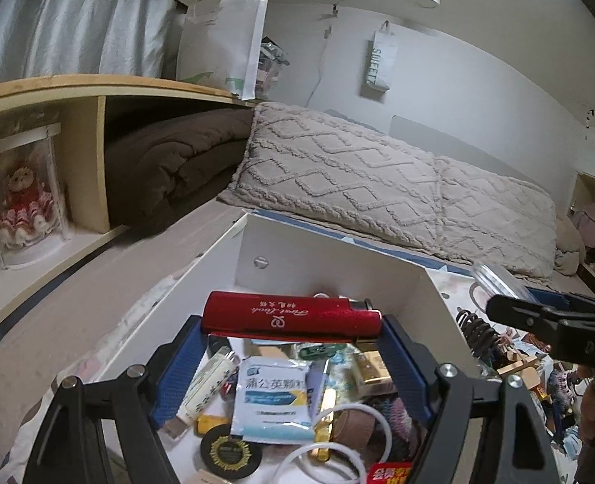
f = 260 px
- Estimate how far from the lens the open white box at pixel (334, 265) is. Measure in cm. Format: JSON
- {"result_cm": 34}
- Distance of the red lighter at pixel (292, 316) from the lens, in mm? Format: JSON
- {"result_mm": 103}
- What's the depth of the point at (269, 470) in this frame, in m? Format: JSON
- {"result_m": 0.14}
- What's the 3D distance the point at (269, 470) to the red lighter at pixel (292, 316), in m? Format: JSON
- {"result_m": 0.16}
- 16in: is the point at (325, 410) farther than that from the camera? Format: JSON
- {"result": false}
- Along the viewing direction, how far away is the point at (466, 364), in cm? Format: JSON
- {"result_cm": 17}
